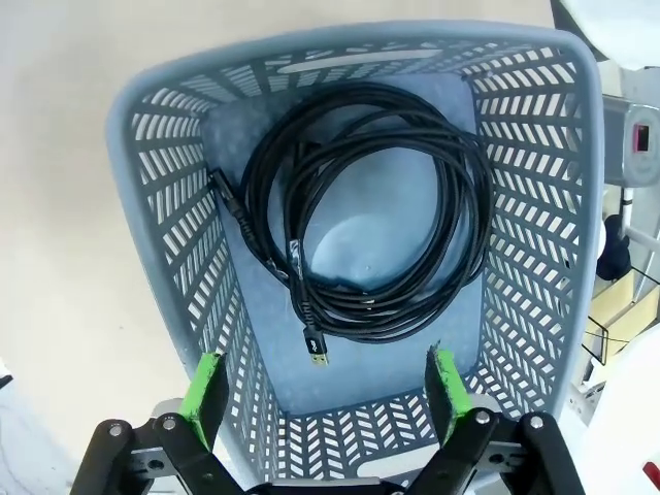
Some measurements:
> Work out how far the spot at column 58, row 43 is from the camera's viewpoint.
about 19.3cm
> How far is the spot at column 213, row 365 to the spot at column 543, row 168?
about 20.5cm
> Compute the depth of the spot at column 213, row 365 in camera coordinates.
about 12.4cm
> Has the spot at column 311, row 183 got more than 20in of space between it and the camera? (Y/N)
N
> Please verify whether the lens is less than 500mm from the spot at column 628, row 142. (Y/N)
N
